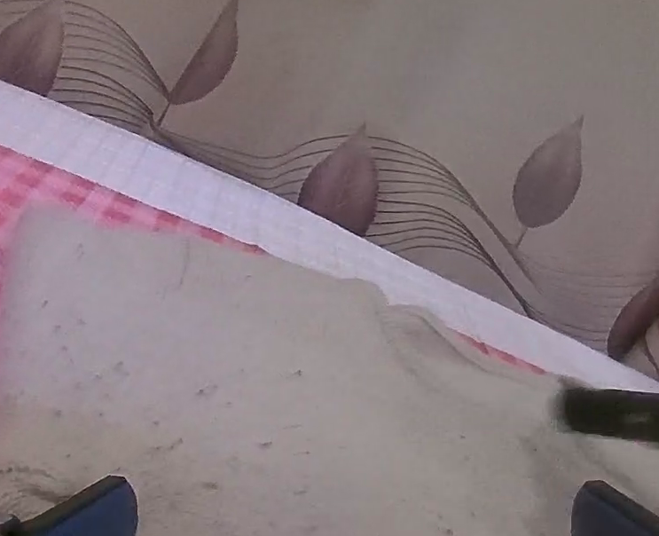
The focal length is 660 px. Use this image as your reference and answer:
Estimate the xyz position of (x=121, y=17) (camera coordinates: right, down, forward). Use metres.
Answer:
(-0.138, -0.168, 0.405)

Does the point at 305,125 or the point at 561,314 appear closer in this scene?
the point at 305,125

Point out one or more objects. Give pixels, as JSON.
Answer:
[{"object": "small beige garment", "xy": [262, 410]}]

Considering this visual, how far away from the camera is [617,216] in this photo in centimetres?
48.6

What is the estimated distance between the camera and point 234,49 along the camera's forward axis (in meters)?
0.405

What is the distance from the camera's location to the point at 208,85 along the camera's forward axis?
414 mm

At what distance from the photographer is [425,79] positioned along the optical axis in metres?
0.436

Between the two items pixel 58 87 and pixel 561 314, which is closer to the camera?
pixel 58 87

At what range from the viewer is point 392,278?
45.6cm

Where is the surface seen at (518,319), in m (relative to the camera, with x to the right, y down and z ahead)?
(0.151, 0.040, 0.516)

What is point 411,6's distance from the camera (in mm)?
410

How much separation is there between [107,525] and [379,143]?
37.1 cm

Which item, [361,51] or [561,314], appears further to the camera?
[561,314]

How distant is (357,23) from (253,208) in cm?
13.8

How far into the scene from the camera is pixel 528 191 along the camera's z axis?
47.5cm

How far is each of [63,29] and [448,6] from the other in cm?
25.7

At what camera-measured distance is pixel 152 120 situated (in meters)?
0.426

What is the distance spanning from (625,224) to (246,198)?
0.294 m
